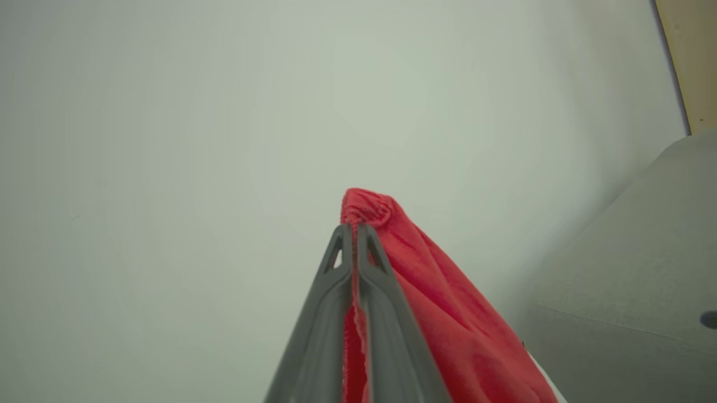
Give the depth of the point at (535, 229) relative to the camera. 84.2 centimeters
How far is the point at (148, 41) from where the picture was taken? 43.7 centimeters
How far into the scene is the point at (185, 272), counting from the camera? 52.3 centimeters
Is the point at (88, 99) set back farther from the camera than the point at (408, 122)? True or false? false
